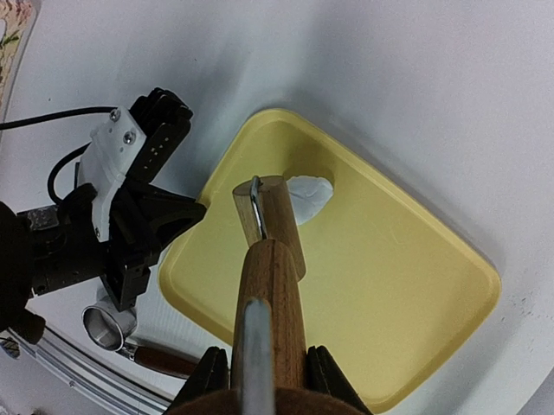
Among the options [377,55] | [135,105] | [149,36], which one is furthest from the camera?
[149,36]

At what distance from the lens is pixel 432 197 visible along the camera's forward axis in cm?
24.1

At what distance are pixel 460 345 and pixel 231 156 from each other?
1.003 ft

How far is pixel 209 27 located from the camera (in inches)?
9.52

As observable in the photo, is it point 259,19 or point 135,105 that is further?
point 259,19

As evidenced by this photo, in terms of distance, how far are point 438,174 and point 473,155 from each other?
41 millimetres

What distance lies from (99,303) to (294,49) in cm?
33.3

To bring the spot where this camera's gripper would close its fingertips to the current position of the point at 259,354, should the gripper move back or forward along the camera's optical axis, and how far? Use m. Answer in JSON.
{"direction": "back", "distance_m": 0.026}

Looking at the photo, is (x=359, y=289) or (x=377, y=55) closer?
(x=377, y=55)

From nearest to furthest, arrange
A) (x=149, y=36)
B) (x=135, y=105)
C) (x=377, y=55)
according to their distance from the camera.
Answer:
(x=135, y=105) → (x=377, y=55) → (x=149, y=36)

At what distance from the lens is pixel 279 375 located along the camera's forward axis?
0.217 ft

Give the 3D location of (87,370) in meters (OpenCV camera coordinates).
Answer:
(-0.265, 0.236, 0.333)

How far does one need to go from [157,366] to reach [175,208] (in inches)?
8.05

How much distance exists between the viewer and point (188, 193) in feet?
0.896

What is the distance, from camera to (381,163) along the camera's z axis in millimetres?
244

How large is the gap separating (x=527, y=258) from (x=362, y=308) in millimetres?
195

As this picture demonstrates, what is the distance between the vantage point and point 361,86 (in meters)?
0.234

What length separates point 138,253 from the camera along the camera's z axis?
0.167 metres

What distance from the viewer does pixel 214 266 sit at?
28.1 centimetres

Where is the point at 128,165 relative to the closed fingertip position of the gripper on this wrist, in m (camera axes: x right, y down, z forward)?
(-0.080, -0.074, 0.056)

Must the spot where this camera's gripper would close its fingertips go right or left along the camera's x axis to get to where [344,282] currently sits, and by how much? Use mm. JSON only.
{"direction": "right", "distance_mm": 66}

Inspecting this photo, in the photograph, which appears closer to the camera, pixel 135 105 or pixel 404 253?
pixel 135 105

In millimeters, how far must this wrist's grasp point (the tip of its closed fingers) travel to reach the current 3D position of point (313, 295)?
184

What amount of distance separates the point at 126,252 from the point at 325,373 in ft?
0.454

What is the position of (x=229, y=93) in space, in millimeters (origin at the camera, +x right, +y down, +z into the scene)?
(-36, -102, 251)

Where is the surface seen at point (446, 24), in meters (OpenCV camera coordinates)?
(0.164, -0.172, 0.209)

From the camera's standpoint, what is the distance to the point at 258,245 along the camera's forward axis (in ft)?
0.422
